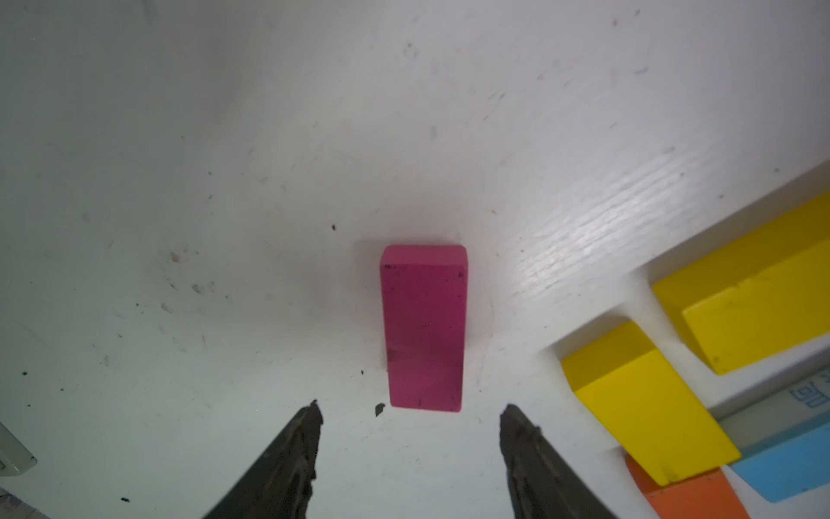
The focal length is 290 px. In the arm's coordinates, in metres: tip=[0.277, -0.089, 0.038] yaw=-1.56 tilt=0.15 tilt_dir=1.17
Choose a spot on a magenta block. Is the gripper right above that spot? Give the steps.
Magenta block: at (422, 328)
Where the gripper would land: (417, 380)
Gap right in the image ≈ 0.002 m
Gap up in the image ≈ 0.022 m
Image right, in the arm's axes = (cos(yaw), sin(yaw)) = (cos(-1.56), sin(-1.56)) = (0.011, -1.000)
Image up, in the arm's axes = (-sin(yaw), cos(yaw)) = (1.000, 0.011)
Move = gap right × image right + gap up × image up = 0.002 × (0.011, -1.000) + 0.022 × (1.000, 0.011) = (0.022, -0.002) m
Target = tip + move = (0.277, -0.089) + (0.022, -0.002) = (0.299, -0.091) m
Distance to move = √(0.022² + (-0.002)²) = 0.022 m
Lined up (within 0.02 m)? 0.022 ≥ 0.02, so no
